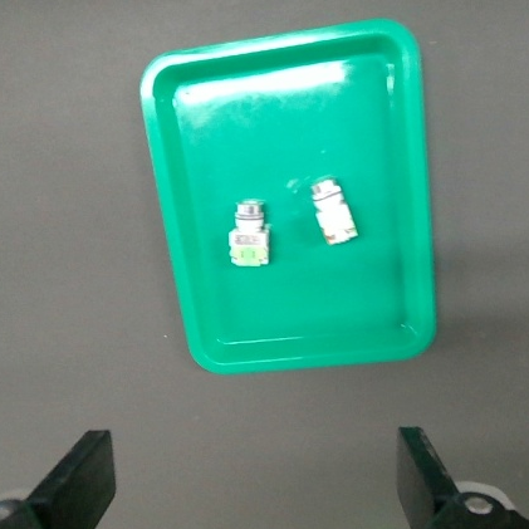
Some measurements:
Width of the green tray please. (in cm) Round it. 27
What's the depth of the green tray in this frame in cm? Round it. 54
